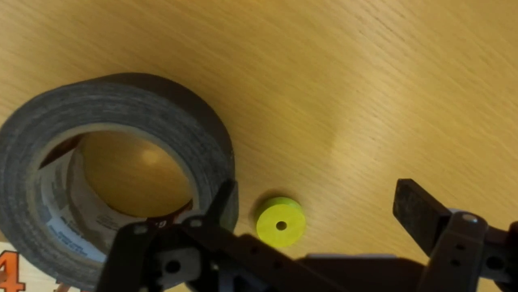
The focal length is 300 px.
[request] If this picture were projected onto a translucent screen, which side would the black tape roll be on for someone watching from behind it: right or left?
Options: right | left
[reply] right
[request] Suppose the frame gets spun around a half turn. Would the black tape roll then be to the left or right of the yellow disc?
Options: left | right
[reply] right
[request] If depth keying removed only the more distant of the yellow disc and the black tape roll, would the black tape roll stay in the picture?
Options: no | yes
[reply] yes
[request] Turn the image a quarter turn counterclockwise. Which of the yellow disc or the black tape roll would then be further right?
Options: the yellow disc | the black tape roll
[reply] the yellow disc
